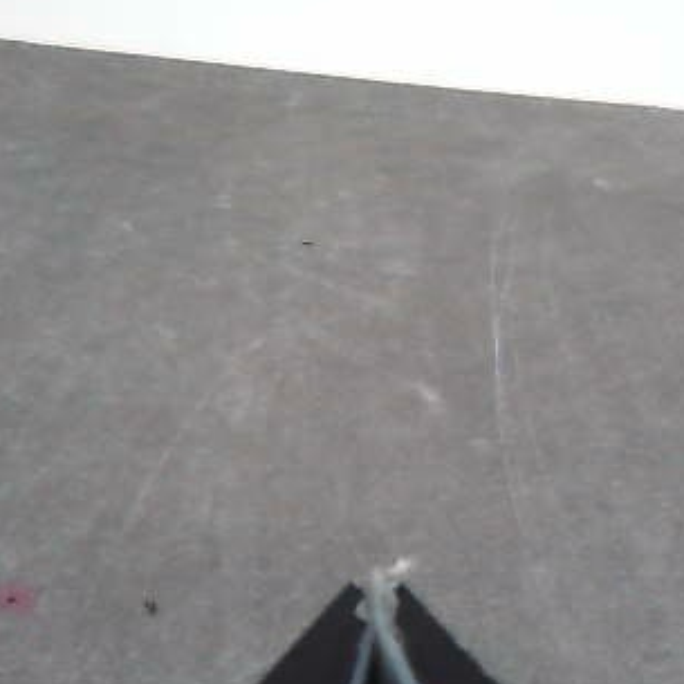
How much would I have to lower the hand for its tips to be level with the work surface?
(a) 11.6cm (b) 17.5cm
a
